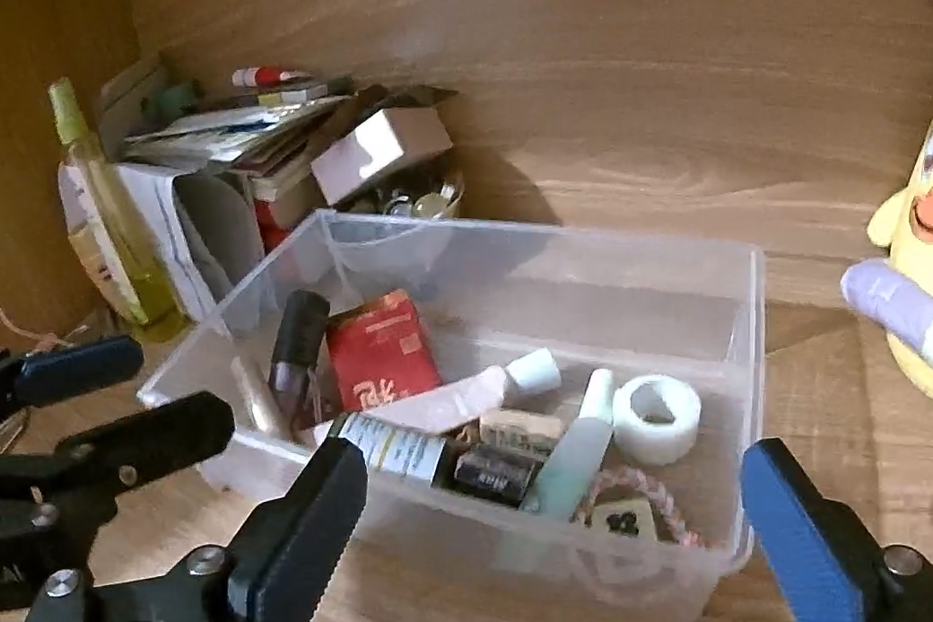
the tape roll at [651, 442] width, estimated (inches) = 1.5
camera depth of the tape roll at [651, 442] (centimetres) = 23.4
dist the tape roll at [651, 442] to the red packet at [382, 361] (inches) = 5.9
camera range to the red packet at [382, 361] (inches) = 11.4
